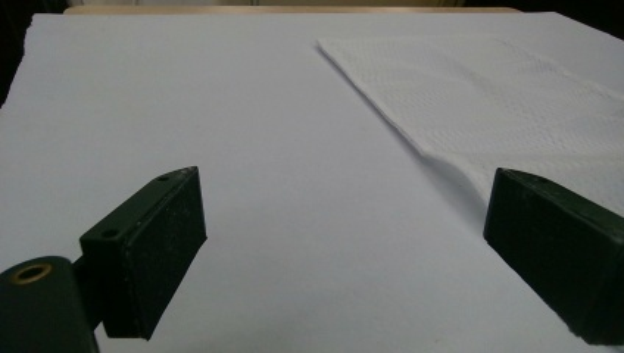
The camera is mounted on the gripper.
**Is the spot at (97, 277) set back farther from the camera than the spot at (517, 31)? True or false?**
False

**Please report the distance between the lens and the spot at (509, 71).**
I'd say 14.8 inches.

**How far do you reckon the spot at (509, 71) is from the spot at (517, 31)?**
The distance is about 6.5 inches.

**Give me the range from the camera to the spot at (340, 315).**
Close to 6.0 inches.

**Which of the spot at (480, 186) or the spot at (192, 312) is the shorter distance from the camera?**
The spot at (192, 312), by the look of it.

**From where this photo was taken, how far away is the spot at (214, 324)?**
I'd estimate 5.6 inches.

**Estimate, in the real 3D scene, the distance from the spot at (480, 186) to the spot at (192, 312).**
Roughly 7.9 inches.

**Kindly provide the distance between the spot at (97, 277) and the spot at (340, 315).**
approx 4.5 inches

